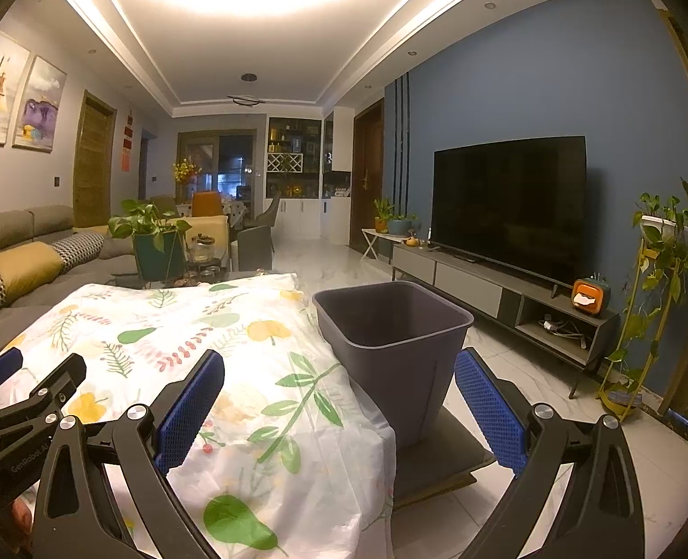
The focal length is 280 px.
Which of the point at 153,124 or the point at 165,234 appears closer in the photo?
the point at 165,234

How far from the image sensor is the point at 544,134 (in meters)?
1.265

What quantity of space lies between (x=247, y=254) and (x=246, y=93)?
10.880ft

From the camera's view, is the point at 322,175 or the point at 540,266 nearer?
the point at 540,266

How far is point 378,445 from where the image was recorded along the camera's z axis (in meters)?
0.285

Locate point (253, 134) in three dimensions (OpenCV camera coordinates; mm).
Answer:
(-1657, -2655, 4498)

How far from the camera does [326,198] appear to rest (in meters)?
4.976

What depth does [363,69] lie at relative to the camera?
284.2 centimetres

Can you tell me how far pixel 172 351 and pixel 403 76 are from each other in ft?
11.880

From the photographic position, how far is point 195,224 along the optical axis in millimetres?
2111

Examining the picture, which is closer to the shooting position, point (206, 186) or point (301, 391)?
point (301, 391)

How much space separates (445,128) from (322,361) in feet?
8.362

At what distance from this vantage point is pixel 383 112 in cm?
332.1

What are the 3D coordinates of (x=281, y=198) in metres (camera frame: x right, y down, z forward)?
(-1.154, -1.496, 4.954)

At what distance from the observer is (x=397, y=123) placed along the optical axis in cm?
302.4

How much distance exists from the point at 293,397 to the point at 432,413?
0.996 ft

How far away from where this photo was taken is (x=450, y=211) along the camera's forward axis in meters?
2.125

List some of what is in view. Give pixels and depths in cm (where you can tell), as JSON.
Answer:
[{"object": "grey plastic bin", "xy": [392, 337]}, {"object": "cloth", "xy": [203, 342]}, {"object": "tall plant stand", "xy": [662, 322]}, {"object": "TV", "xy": [508, 205], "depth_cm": 154.9}]
